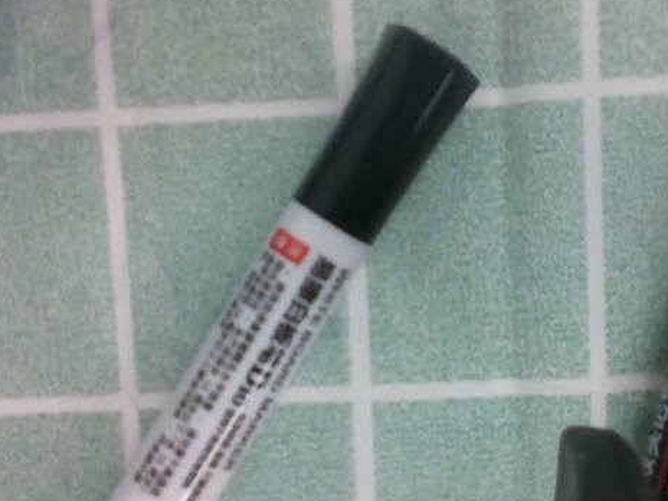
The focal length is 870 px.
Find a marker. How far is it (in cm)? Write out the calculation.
Pixel: (413, 91)
Edges: (210, 332), (289, 379)
Size in the image = √((289 - 210)² + (379 - 332)²) = 92 px
True size ≈ 1.4 cm
Depth = focal length · true size / size in the image = 870 · 1.4 / 92 = 13.2 cm
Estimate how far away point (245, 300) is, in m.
0.136
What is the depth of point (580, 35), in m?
0.141
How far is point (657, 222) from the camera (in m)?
0.143
